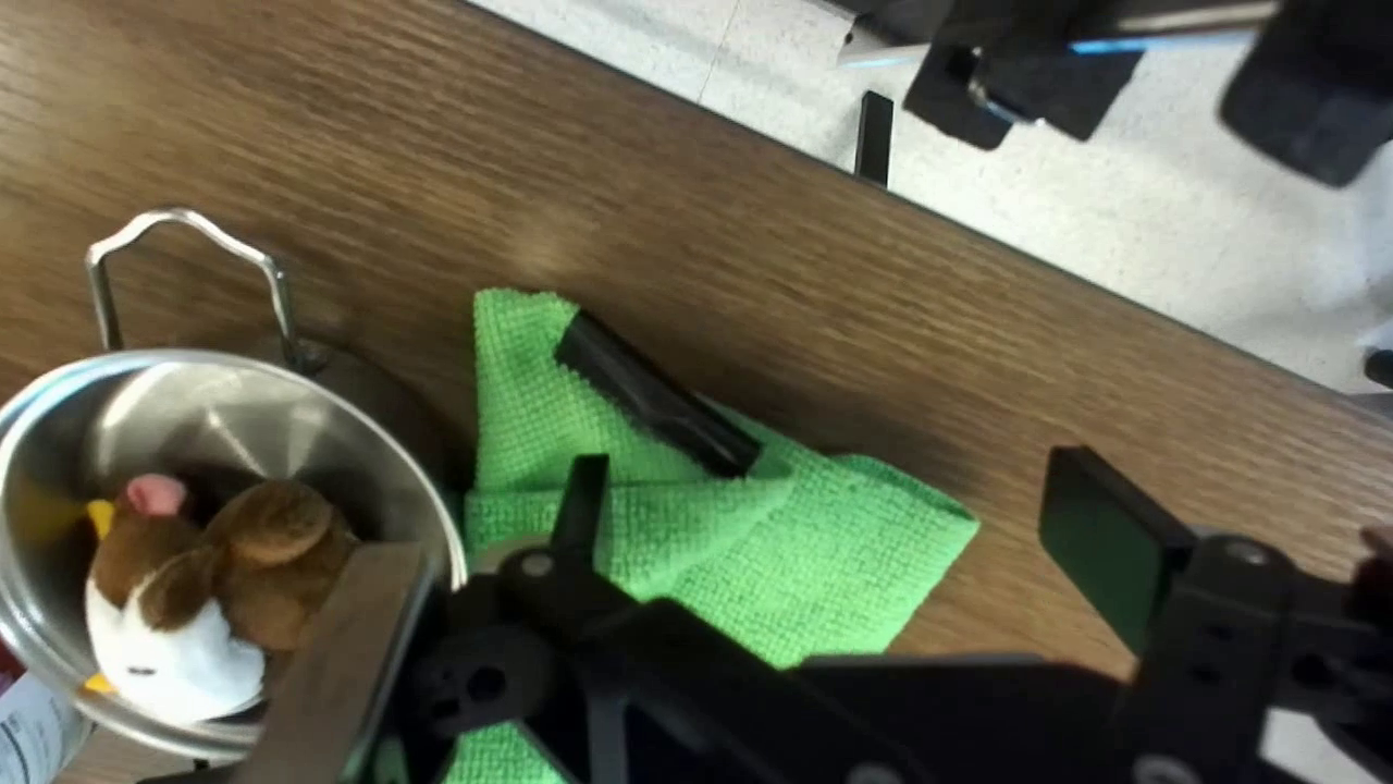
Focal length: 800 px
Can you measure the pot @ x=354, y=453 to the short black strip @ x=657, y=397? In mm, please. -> It's about 72mm.
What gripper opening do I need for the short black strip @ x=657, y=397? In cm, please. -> About 1.3cm.
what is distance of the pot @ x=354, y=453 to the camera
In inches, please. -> It's 7.2in away.
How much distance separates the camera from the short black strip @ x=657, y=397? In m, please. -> Around 0.173m.
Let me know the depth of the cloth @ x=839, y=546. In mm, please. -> It's about 188mm away.
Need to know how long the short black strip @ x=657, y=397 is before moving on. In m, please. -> I'd say 0.051m.
